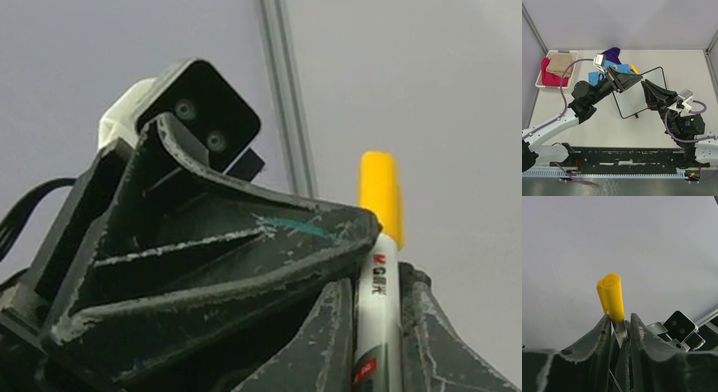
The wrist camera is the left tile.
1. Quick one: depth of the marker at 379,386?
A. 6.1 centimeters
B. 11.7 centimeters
B. 11.7 centimeters
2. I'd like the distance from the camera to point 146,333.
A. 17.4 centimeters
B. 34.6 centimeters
A. 17.4 centimeters
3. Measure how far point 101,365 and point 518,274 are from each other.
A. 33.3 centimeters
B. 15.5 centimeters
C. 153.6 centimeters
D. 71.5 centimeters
D. 71.5 centimeters
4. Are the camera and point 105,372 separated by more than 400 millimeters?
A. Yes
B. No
B. No
